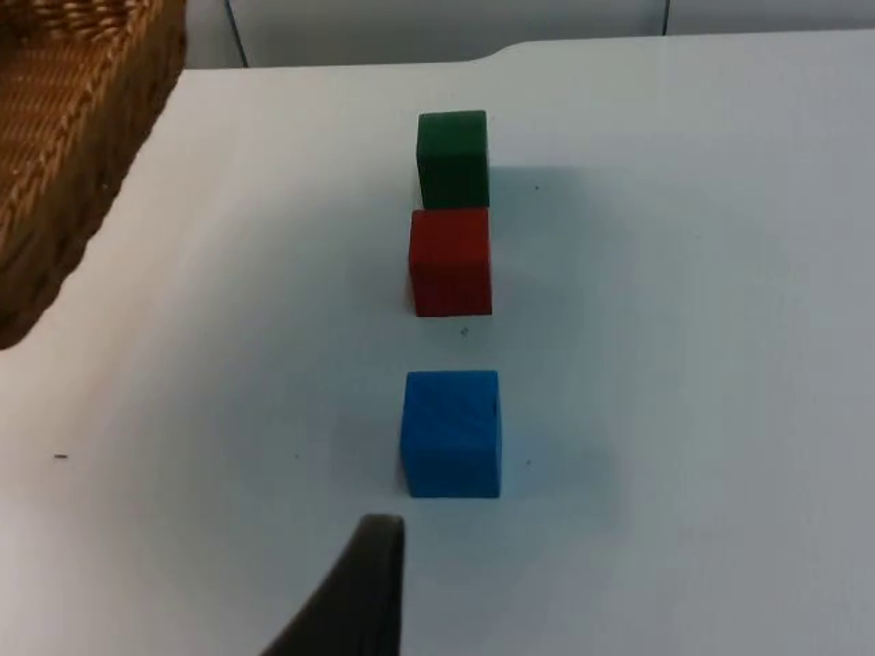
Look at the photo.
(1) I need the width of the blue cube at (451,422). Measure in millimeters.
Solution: About 50 millimetres.
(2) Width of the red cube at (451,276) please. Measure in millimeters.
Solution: About 49 millimetres.
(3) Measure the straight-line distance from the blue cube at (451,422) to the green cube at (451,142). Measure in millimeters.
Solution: About 232 millimetres.
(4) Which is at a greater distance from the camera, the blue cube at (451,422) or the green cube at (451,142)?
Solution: The green cube.
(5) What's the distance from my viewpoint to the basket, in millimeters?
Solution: About 500 millimetres.
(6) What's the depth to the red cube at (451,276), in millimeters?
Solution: About 514 millimetres.
